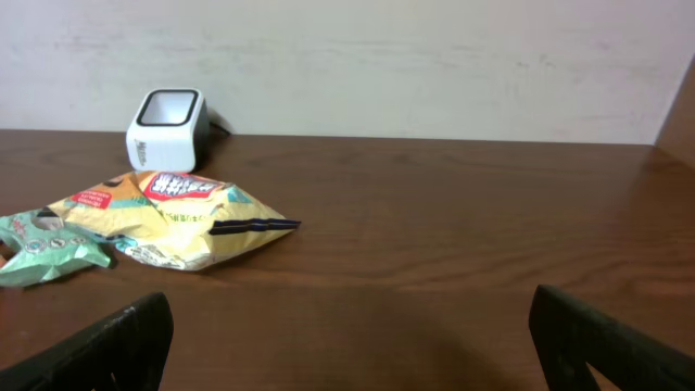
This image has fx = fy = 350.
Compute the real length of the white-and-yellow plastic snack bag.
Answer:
227 millimeters.
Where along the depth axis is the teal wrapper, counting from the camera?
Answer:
312 millimeters.
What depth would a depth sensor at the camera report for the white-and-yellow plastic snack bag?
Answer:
326 millimeters.
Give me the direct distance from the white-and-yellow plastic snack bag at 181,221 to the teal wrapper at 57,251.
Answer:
110 millimeters.
